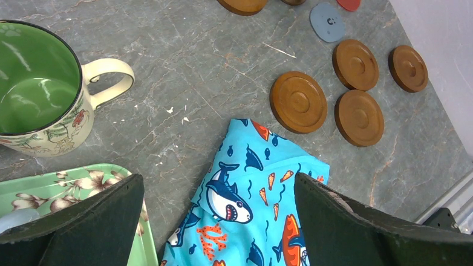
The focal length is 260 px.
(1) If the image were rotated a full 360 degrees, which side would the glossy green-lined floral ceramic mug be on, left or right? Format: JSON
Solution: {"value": "left"}
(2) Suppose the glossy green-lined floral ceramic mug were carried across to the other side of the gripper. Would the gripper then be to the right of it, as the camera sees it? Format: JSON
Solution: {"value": "no"}
